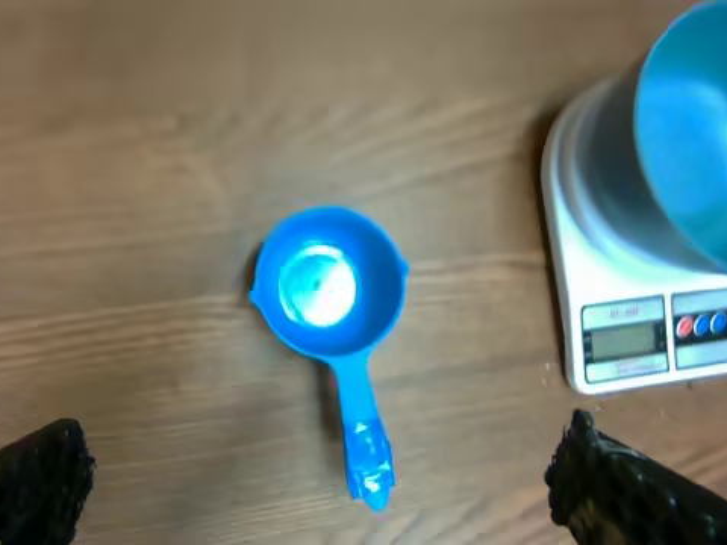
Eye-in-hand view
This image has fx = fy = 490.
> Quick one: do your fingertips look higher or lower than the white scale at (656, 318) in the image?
In the image, the fingertips appear lower than the white scale at (656, 318).
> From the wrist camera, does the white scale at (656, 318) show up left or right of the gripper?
Should be right.
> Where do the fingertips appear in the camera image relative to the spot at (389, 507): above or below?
In the camera image, the fingertips are above the spot at (389, 507).
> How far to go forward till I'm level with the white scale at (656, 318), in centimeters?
Roughly 23.2 cm.
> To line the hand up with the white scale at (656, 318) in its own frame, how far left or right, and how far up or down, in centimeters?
It's 23.6 cm right and 11.2 cm down in the gripper's frame.
